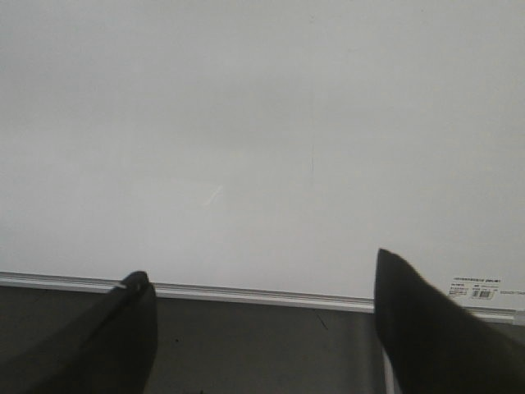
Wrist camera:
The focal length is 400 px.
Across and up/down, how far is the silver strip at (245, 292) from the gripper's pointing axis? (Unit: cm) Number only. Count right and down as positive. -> (-2.0, +17.8)
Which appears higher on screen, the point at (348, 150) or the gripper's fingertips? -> the point at (348, 150)
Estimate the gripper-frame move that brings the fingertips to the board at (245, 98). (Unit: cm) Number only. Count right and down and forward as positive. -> (-1.6, -2.5, +22.7)
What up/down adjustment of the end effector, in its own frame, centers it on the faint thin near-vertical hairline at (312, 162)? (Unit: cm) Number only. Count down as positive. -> +3.0
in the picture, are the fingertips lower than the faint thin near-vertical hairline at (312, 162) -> yes
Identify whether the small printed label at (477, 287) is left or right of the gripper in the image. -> right
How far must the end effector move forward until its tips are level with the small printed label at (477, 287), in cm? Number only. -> 24.7
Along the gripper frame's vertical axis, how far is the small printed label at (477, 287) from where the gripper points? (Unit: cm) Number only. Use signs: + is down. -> +16.4
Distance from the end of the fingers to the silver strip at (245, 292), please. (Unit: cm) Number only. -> 31.3
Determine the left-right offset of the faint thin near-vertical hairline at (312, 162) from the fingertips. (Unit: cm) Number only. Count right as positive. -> +4.0
